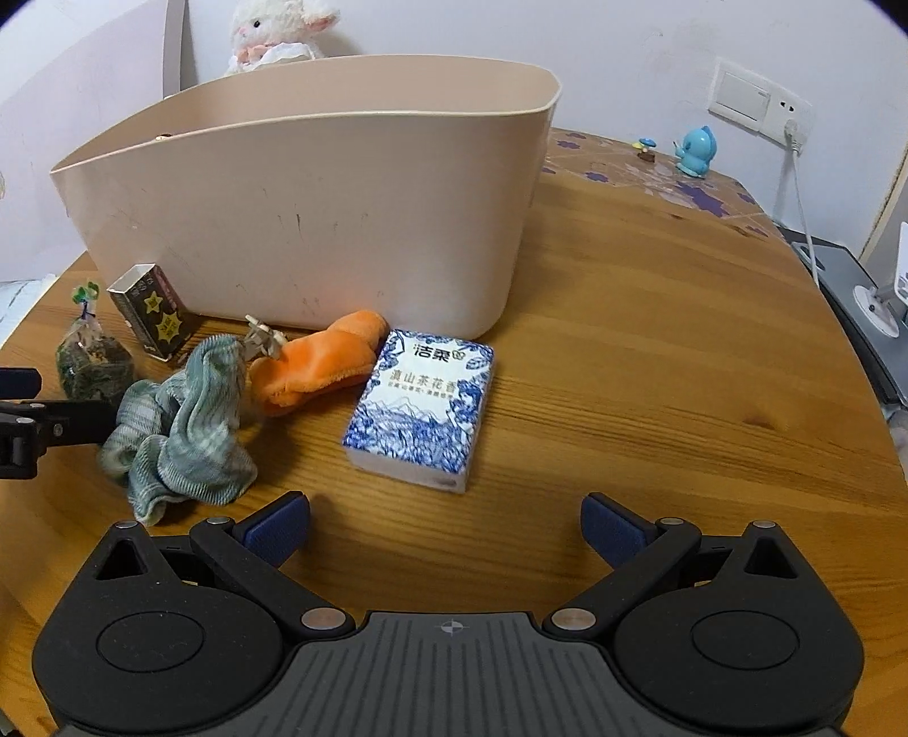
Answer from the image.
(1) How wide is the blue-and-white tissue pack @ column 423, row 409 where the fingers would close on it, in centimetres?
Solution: Roughly 4.6 cm.
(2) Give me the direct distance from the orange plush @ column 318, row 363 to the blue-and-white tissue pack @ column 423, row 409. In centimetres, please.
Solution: The distance is about 4.5 cm.
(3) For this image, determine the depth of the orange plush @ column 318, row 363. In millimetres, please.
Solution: Approximately 158 mm.
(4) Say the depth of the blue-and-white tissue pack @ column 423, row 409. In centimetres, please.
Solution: Estimated at 15.7 cm.
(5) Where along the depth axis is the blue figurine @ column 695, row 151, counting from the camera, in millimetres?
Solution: Looks like 389 mm.
